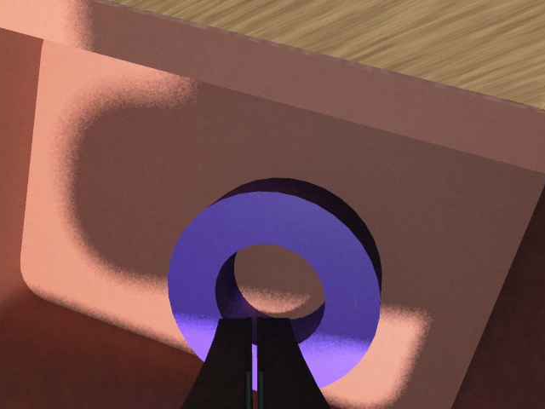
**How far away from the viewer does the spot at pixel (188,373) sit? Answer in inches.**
Approximately 6.7 in.

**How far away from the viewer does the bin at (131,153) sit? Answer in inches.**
Approximately 6.6 in.

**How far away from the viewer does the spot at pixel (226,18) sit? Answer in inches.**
Approximately 6.0 in.

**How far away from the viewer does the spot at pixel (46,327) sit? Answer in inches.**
Approximately 6.9 in.

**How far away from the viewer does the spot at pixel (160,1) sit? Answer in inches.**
Approximately 6.2 in.

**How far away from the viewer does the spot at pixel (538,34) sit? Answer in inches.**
Approximately 5.4 in.

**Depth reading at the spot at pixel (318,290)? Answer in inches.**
I'd say 6.5 in.

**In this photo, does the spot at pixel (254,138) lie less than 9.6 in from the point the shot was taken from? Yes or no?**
yes

